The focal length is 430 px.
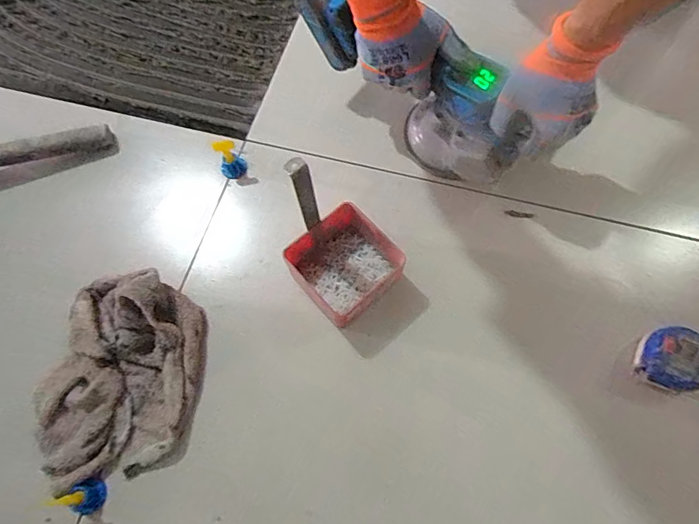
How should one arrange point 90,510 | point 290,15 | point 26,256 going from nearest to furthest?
1. point 90,510
2. point 26,256
3. point 290,15

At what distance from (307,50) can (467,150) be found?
30.6 centimetres

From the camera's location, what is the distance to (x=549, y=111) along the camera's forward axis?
1.361 ft

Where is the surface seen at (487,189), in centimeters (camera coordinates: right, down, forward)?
(17.0, -8.9, 52.8)

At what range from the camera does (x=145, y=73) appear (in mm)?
644

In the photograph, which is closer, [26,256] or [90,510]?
[90,510]

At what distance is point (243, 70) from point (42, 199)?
32.8cm

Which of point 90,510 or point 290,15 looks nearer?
point 90,510

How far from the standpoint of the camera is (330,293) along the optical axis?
0.484m

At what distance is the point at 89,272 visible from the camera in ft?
1.970

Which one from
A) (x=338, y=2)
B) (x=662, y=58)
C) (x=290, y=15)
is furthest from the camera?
(x=662, y=58)

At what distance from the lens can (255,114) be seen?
1.941 feet

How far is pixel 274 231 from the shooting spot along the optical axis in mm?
536

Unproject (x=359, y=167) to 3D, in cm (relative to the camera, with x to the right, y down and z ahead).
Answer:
(1.3, -12.5, 56.8)

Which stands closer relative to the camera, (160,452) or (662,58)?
(160,452)

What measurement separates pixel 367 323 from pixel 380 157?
23.2 cm

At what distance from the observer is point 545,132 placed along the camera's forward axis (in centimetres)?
42.2

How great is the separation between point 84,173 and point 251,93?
25.2 centimetres

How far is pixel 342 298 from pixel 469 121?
24.5cm

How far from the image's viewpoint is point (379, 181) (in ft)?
1.844

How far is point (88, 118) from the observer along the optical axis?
57.3 centimetres

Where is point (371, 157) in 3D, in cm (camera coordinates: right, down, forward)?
(3.0, -14.0, 57.6)

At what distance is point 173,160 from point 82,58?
242mm
